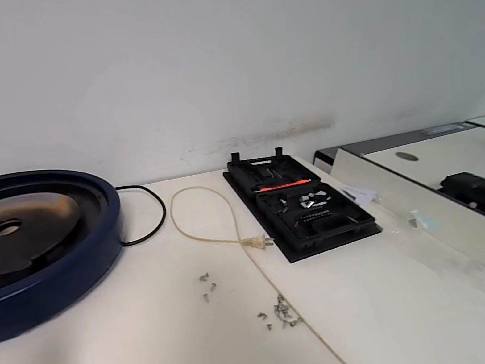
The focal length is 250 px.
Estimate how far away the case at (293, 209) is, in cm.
61.8
